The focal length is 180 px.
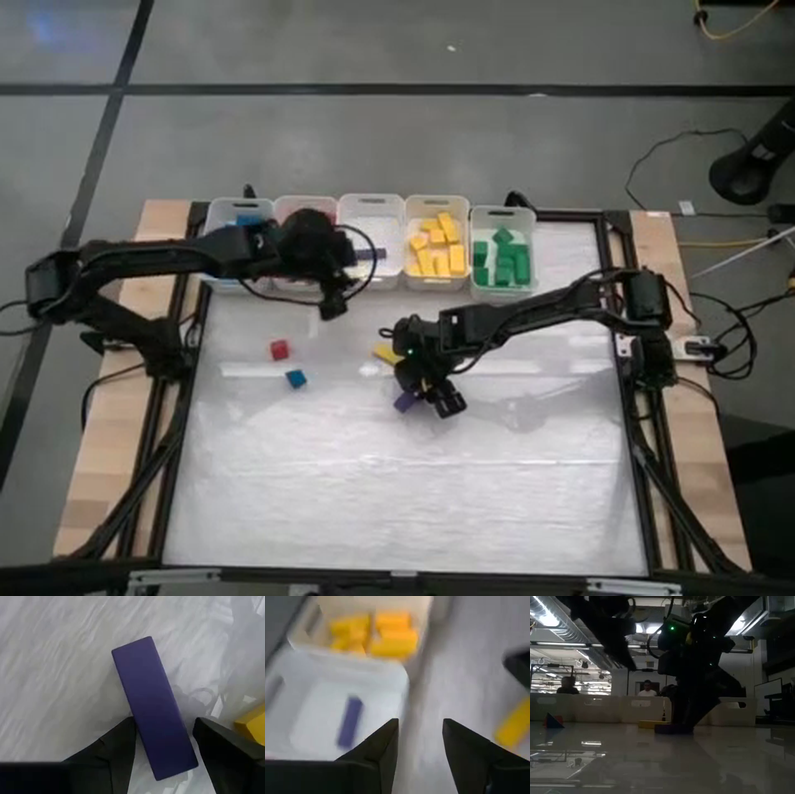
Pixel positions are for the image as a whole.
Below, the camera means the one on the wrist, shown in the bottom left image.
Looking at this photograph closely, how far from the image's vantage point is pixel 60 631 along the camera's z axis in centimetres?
10.6

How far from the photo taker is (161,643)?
98 millimetres

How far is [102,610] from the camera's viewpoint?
104 millimetres

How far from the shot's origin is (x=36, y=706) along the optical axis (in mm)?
105

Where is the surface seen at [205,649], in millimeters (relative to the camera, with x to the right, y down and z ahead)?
(40, -25, 95)

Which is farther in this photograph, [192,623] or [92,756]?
[192,623]

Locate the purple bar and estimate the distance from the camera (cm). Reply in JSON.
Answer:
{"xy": [153, 706], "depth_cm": 8.6}

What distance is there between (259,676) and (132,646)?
0.228 ft

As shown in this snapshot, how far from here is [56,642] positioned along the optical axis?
0.106 meters

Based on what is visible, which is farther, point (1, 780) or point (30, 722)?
point (30, 722)

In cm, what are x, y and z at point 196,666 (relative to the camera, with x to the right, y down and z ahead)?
(3.5, -1.6, 9.5)

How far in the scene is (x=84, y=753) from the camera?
6.4 cm

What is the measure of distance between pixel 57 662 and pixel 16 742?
2.01 inches

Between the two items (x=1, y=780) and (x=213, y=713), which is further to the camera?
(x=213, y=713)

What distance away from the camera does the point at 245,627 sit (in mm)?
93

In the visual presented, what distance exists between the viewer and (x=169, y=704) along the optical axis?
8.5cm

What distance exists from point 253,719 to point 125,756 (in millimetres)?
63

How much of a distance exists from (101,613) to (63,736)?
73 mm

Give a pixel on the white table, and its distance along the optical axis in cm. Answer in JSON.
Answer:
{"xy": [36, 678], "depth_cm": 10.6}
